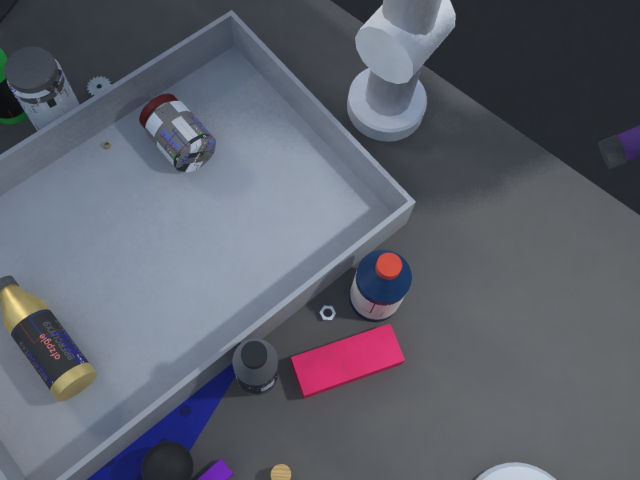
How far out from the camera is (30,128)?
1.01 m

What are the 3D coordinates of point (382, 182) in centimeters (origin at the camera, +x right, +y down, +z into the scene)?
(8.7, -8.0, 94.8)

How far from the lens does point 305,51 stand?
1.09 metres

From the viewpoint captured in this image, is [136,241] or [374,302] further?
[136,241]

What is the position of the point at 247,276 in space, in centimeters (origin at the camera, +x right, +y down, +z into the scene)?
(-9.9, 5.0, 94.6)

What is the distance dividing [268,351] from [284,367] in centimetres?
11.2

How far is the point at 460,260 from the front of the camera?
97.5 centimetres

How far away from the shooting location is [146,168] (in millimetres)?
996

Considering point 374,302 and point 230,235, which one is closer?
point 374,302

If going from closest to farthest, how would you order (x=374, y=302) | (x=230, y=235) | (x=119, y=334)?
(x=374, y=302) < (x=119, y=334) < (x=230, y=235)

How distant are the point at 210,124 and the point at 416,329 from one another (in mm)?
426

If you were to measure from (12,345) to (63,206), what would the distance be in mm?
203

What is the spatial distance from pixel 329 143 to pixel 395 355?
329mm

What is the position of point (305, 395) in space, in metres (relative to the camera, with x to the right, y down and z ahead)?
(-0.019, 0.196, 0.868)

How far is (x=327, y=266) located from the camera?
881 millimetres

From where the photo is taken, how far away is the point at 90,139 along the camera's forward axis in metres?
1.01

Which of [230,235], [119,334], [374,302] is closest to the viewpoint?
[374,302]

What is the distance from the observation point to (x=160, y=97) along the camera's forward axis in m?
0.96

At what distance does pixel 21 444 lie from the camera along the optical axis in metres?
0.85

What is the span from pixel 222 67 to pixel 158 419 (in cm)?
53.5

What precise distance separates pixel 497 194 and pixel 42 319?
650mm

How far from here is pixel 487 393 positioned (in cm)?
90.9
